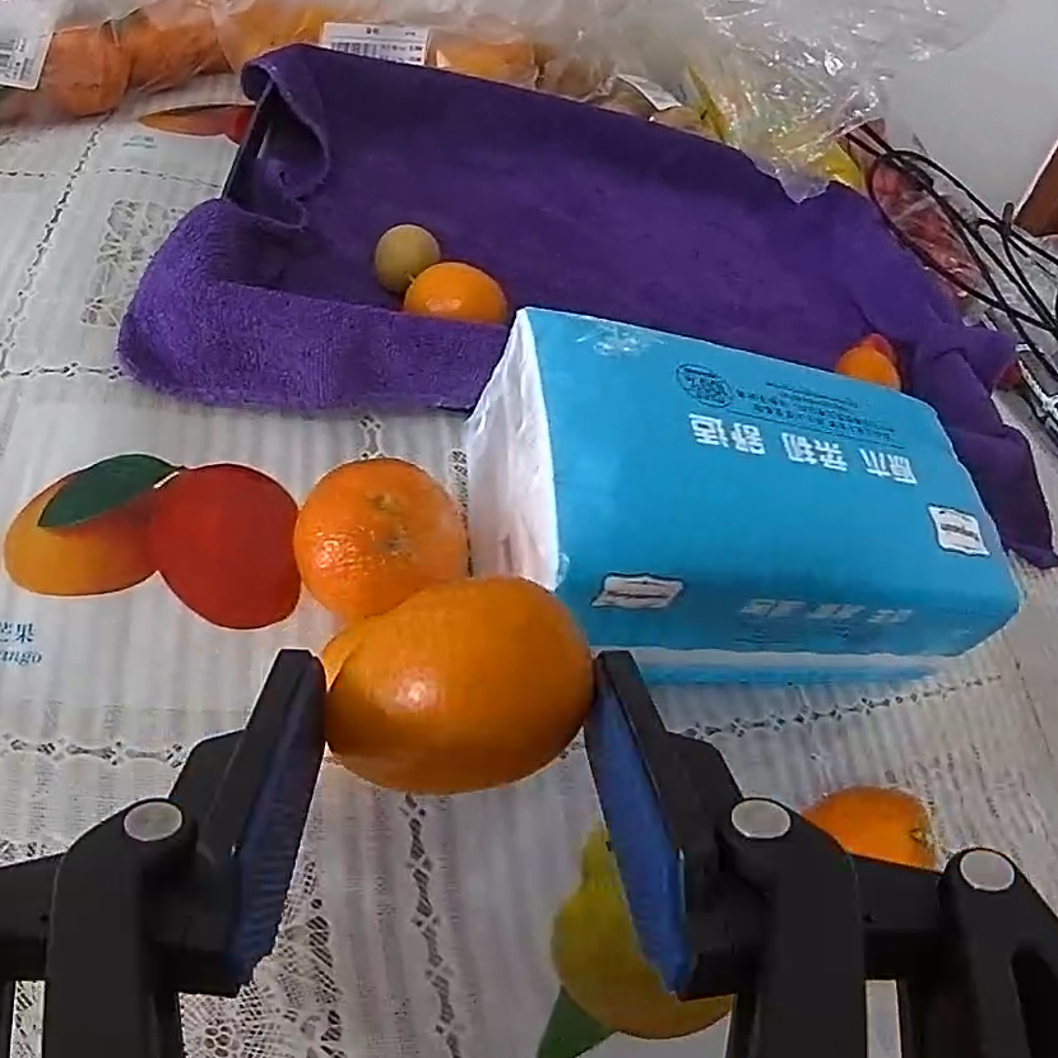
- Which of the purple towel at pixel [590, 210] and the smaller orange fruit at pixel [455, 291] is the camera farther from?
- The purple towel
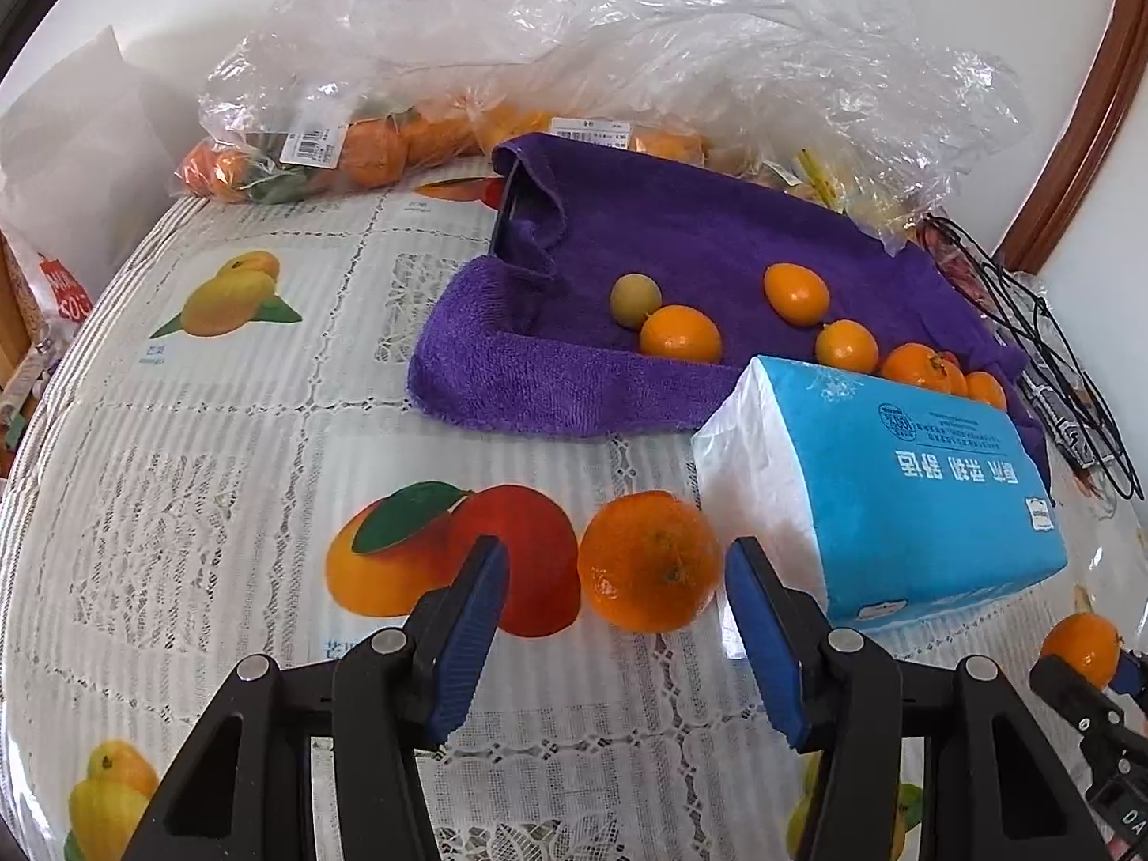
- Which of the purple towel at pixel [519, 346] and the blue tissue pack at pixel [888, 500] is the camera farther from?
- The purple towel
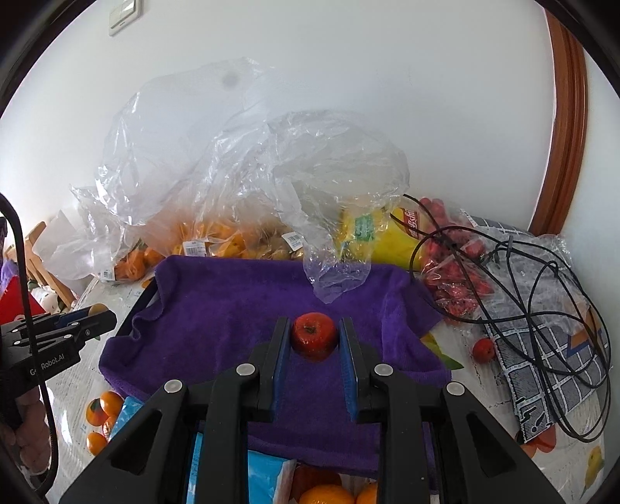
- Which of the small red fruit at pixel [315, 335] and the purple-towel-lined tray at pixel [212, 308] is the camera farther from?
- The purple-towel-lined tray
